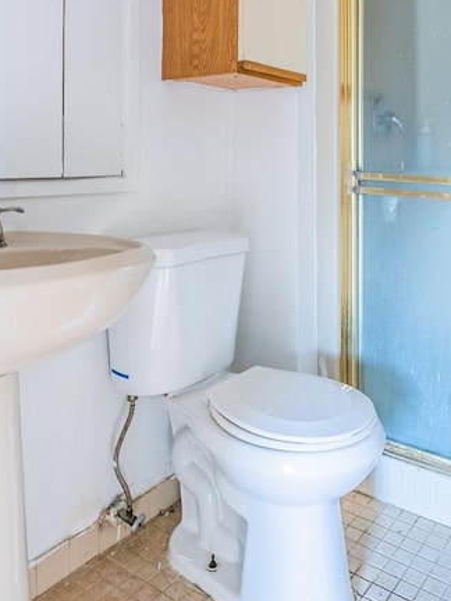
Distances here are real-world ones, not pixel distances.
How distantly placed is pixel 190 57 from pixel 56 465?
1.13 meters

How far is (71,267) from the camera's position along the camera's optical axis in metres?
0.90

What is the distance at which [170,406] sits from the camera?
165cm

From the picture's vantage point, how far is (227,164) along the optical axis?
1.99 metres

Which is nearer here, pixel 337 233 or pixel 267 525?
pixel 267 525

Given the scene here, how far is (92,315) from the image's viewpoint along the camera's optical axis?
947mm

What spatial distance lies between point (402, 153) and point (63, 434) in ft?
4.05

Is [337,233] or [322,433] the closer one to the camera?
[322,433]

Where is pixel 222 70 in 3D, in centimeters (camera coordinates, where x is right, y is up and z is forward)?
(-1, 62, 152)

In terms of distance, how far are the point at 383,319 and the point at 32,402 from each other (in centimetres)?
103

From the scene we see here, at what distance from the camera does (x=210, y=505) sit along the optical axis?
1.58 m

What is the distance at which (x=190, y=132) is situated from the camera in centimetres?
183

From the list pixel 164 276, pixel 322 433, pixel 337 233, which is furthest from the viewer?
pixel 337 233

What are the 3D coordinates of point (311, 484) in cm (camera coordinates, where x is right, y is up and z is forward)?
(19, -38, 128)

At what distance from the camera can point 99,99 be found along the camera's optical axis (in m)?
1.55

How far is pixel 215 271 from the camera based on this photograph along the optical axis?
5.41 feet

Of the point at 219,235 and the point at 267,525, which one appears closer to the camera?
the point at 267,525

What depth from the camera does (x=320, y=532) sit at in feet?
4.51

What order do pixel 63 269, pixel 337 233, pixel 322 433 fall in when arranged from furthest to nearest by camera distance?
pixel 337 233, pixel 322 433, pixel 63 269

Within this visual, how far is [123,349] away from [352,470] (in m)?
0.67

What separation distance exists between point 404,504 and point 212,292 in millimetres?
883

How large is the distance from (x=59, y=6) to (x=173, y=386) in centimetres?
100

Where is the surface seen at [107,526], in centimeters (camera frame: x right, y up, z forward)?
(-31, -60, 175)
